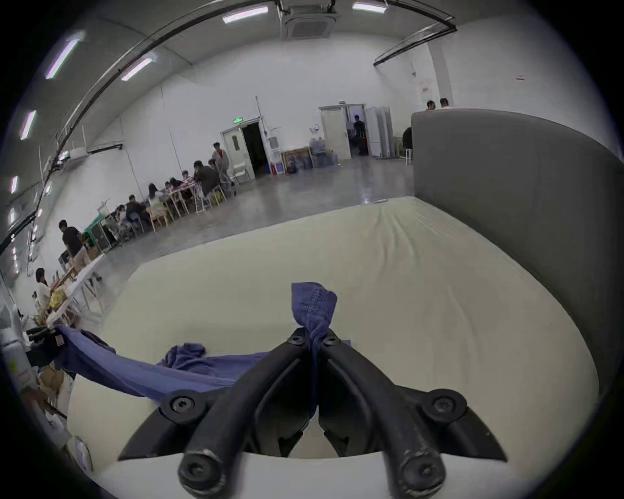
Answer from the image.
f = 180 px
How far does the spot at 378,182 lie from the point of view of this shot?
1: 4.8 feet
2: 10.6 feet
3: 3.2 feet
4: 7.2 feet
2
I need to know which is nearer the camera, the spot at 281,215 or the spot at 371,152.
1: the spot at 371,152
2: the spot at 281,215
2
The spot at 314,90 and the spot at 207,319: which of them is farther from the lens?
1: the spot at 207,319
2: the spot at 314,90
2
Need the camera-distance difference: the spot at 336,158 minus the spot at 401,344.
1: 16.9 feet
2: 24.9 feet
1
